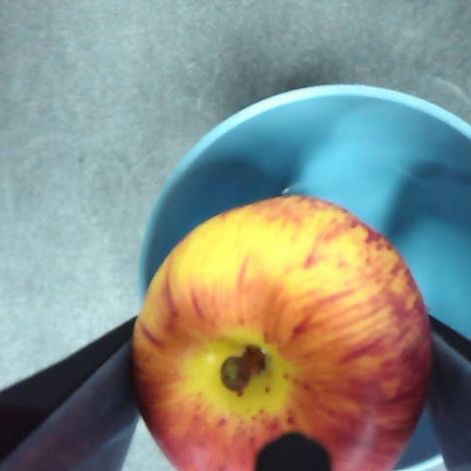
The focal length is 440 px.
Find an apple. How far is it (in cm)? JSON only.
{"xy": [282, 324], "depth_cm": 8.4}
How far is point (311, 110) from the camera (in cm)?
13.4
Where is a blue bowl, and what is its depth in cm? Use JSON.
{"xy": [380, 152], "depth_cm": 15.7}
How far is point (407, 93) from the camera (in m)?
0.174
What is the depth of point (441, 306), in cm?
15.9
